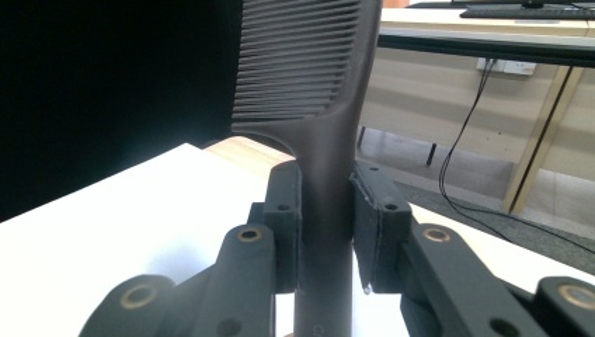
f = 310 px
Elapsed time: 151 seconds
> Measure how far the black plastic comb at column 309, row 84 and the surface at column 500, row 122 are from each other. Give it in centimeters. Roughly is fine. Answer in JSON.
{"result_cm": 134}
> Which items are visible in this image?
A dark comb, a pair of gripper jaws, a white surface, desks, a keyboard, a power outlet and black cables are visible.
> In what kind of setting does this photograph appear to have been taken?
An indoor room with desks
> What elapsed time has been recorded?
The recorded elapsed time is 151 seconds.
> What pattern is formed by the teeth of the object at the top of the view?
Closely spaced parallel lines
